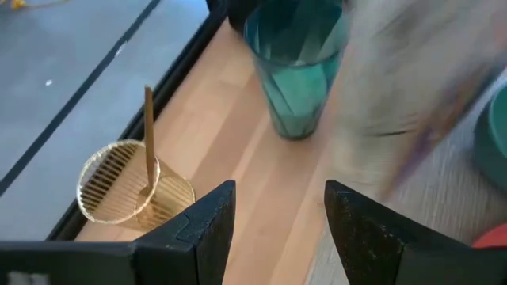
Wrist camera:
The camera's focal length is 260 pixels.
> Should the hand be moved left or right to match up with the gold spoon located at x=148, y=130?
I'm going with left.
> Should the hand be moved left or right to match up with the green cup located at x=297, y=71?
I'm going with right.
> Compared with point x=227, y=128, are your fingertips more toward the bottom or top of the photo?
The fingertips are closer to the bottom edge than point x=227, y=128.
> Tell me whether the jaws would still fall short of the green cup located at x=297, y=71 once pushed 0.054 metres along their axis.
Yes.
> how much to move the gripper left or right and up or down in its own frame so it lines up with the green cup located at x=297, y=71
Move the gripper 0.023 metres right and 0.041 metres up.
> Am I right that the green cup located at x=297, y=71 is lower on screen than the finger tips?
No.
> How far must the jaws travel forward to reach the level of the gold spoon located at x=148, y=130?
Approx. 0.108 metres.
